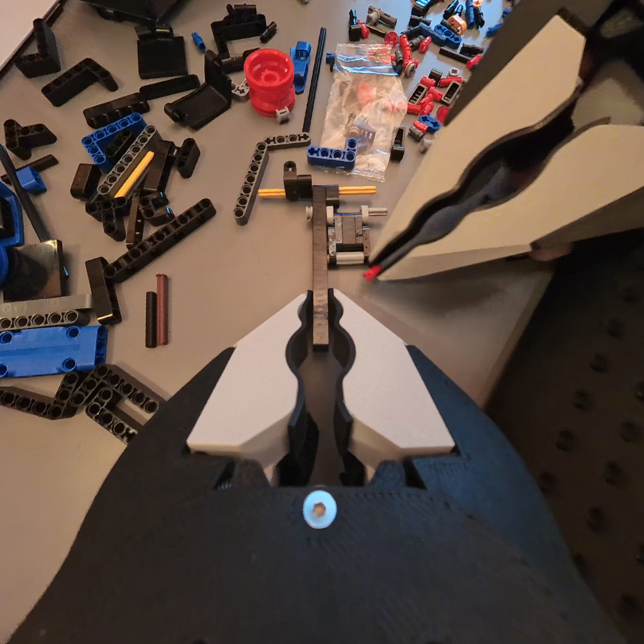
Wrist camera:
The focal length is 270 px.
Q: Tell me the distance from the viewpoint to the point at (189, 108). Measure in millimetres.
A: about 179mm
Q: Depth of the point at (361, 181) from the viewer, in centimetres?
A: about 17.6cm
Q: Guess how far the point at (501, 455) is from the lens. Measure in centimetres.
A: about 6.2cm
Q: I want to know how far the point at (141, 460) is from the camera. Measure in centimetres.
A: about 6.1cm
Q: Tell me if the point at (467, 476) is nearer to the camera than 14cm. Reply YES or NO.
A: YES
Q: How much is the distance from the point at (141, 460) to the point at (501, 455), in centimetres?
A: about 8.1cm
